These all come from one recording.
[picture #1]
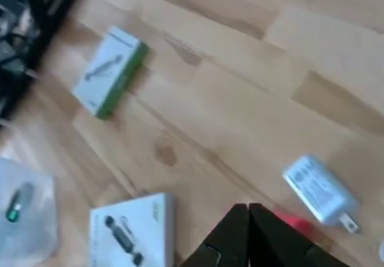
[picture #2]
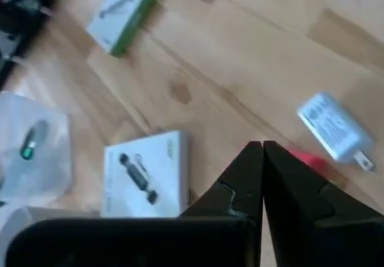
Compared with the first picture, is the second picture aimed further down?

yes

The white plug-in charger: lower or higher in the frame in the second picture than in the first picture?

higher

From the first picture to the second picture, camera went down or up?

down

